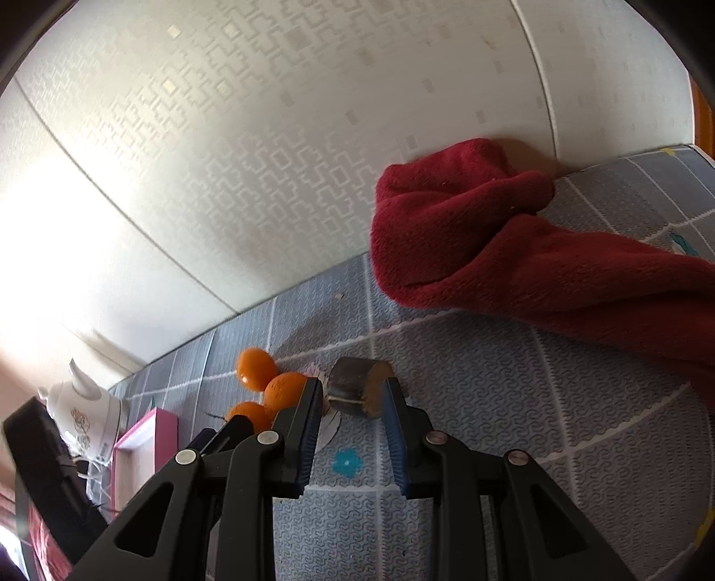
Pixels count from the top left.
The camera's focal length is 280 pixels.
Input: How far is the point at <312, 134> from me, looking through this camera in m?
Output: 0.172 meters
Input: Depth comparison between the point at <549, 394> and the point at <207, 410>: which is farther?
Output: The point at <207, 410>
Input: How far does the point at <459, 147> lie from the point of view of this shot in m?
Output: 0.160 meters
